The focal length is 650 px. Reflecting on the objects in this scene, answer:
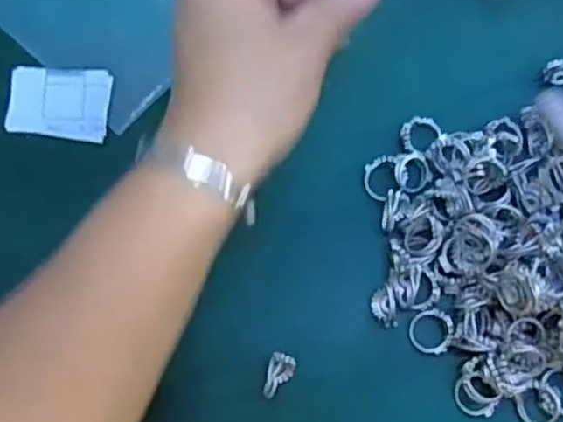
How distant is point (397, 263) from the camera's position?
1.060 ft

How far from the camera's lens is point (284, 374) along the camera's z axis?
1.065 ft

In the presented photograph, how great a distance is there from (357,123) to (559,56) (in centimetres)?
12.0

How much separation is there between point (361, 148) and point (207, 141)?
113 mm

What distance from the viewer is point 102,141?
1.185 ft

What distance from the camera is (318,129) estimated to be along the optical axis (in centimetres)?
35.0

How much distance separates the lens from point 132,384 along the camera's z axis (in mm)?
262

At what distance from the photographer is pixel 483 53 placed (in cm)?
35.5

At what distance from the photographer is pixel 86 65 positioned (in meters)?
0.370

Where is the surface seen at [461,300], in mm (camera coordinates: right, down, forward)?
(91, 45, 321)

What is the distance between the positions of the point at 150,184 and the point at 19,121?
0.483 ft

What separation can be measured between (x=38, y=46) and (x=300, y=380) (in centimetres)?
22.9

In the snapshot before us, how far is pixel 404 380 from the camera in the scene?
323 mm

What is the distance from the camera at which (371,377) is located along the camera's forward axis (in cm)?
32.6

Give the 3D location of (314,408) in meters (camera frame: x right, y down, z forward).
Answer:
(0.018, 0.098, 0.324)

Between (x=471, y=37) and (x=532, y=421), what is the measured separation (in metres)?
0.208

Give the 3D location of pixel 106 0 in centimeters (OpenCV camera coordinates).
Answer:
(-9.5, -11.7, 37.8)

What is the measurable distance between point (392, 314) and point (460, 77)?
0.446ft
